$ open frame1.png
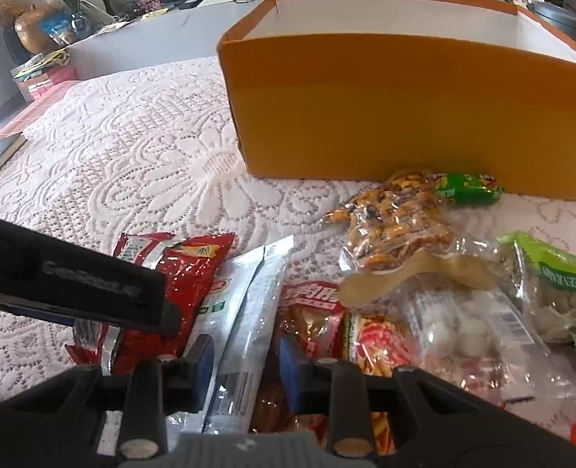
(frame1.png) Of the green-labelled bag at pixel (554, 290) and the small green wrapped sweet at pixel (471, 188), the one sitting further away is the small green wrapped sweet.
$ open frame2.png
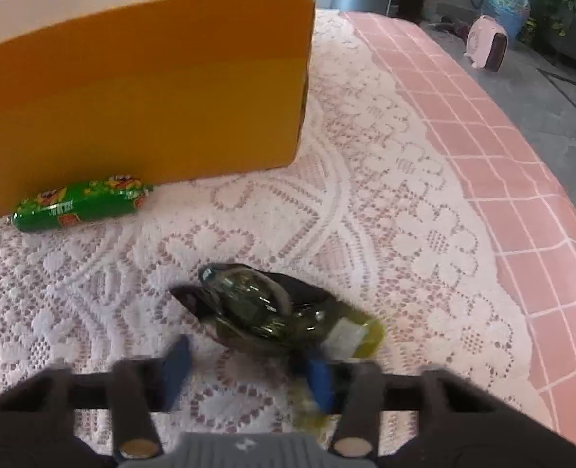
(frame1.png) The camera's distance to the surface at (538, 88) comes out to 18.3cm.
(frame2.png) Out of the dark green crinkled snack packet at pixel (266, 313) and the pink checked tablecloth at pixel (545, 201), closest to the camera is the dark green crinkled snack packet.
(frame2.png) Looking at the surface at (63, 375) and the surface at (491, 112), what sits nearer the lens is the surface at (63, 375).
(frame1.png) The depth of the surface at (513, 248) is 16.2cm.
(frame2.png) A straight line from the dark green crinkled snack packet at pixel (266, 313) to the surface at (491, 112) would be 34.2cm long.
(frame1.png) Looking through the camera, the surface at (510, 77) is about 18.5cm away.
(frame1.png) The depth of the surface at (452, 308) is 15.1cm.
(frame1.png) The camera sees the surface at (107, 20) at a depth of 172.5cm.
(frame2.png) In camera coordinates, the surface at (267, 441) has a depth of 5.8cm.
